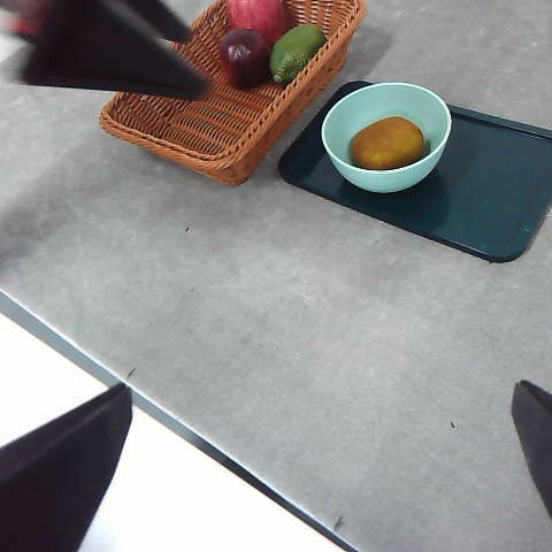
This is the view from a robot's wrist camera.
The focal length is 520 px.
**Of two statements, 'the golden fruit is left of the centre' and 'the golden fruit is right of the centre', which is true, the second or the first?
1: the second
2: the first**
1

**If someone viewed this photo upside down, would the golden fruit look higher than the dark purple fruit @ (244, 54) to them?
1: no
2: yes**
2

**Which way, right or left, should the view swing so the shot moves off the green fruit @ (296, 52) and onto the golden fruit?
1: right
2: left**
1

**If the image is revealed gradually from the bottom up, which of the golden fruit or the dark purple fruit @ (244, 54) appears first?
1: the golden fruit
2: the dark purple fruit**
1

